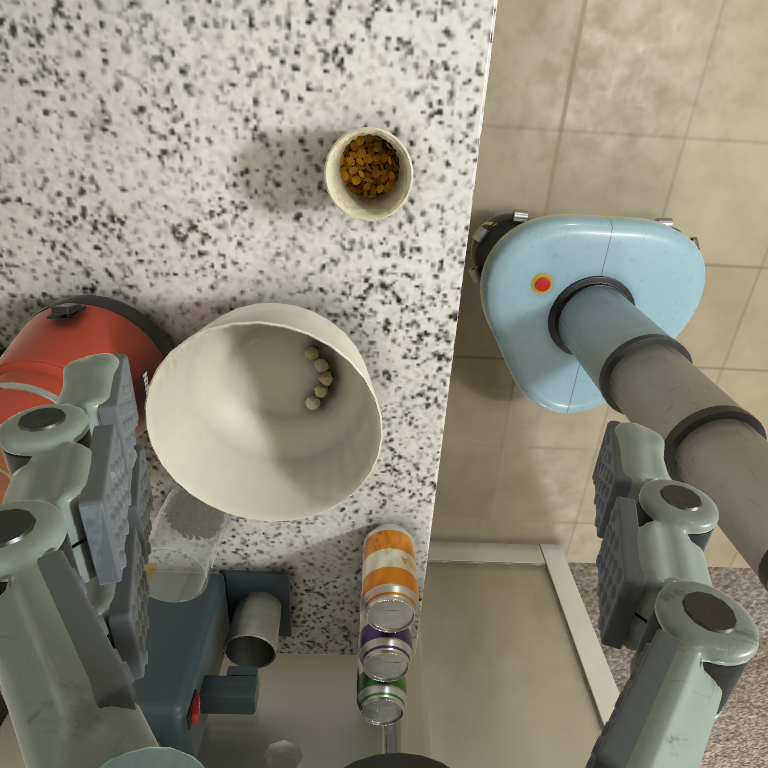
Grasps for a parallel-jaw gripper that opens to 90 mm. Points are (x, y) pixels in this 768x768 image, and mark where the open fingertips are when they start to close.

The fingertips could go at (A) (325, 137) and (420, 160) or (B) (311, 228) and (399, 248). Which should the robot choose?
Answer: A

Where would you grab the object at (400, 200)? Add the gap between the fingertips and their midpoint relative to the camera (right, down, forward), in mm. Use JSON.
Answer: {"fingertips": [[320, 159], [418, 170]], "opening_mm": 90, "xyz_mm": [-13, -200, 510]}

